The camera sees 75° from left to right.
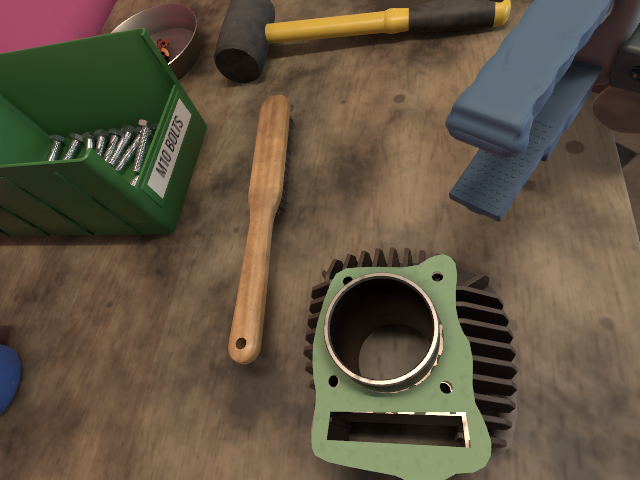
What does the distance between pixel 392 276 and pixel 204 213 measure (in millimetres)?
247

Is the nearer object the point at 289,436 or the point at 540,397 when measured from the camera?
the point at 540,397

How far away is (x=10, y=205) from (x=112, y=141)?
0.13m

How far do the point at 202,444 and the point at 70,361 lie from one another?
6.29 inches

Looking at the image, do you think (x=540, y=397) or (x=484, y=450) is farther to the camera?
(x=540, y=397)

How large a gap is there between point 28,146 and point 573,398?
2.004 feet

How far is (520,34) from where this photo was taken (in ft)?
0.63

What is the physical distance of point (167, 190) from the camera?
39.9 cm

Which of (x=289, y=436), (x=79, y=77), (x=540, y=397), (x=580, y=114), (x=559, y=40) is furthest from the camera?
(x=79, y=77)

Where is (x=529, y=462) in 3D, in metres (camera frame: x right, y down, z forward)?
(0.130, 0.138, 0.257)

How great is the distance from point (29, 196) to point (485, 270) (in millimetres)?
395

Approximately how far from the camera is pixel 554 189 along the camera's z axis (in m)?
0.34

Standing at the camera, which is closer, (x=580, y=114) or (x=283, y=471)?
(x=283, y=471)

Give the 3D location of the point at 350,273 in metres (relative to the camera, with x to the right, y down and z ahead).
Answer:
(0.020, 0.022, 0.267)

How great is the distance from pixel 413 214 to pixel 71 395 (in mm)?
337

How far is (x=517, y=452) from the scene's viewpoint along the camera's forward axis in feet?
0.86

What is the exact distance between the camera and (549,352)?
11.11 inches

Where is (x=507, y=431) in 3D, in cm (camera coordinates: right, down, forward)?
(11.8, 12.1, 26.2)

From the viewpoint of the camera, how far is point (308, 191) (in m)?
0.40

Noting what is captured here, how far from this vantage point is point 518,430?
0.27 meters

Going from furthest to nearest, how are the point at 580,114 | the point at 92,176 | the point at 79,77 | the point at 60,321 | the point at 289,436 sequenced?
1. the point at 79,77
2. the point at 60,321
3. the point at 580,114
4. the point at 92,176
5. the point at 289,436

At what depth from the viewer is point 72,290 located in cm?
41.7

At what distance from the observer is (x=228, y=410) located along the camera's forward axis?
320 mm
